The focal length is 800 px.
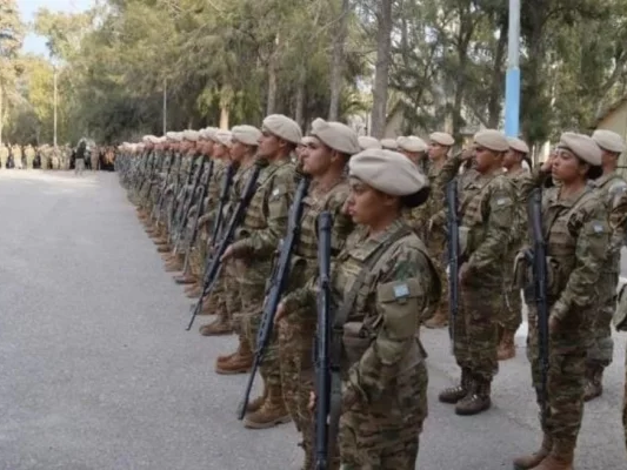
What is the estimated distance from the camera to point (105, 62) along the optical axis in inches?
1626

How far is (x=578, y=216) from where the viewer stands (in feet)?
12.7

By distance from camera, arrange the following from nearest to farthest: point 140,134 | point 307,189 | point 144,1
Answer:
point 307,189, point 144,1, point 140,134

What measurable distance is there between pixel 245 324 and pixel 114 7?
4132 cm

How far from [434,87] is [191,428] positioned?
73.0 feet

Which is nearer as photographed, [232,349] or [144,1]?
[232,349]

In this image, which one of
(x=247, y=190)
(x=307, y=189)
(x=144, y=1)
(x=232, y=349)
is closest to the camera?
(x=307, y=189)

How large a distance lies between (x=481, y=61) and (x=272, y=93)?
864cm

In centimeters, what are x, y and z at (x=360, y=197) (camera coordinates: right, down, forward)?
(17, -13, 289)

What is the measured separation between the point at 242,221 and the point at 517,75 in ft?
21.2

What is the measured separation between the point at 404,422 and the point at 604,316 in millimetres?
3029

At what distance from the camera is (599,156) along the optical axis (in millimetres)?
3975

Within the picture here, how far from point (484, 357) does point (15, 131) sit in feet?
245

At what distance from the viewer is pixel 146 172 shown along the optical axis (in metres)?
16.7

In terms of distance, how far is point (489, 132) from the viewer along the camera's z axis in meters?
5.35

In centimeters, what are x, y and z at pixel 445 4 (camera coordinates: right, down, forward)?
(384, -674, 2328)

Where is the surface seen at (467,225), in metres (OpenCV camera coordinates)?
(1.04, -0.07, 5.39)

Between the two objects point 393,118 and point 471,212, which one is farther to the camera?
point 393,118

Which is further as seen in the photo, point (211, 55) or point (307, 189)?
point (211, 55)

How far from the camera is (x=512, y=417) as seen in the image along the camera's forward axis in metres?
5.04

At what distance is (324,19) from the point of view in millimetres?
22389

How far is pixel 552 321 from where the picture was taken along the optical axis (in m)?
3.84

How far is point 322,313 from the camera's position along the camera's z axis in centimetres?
283
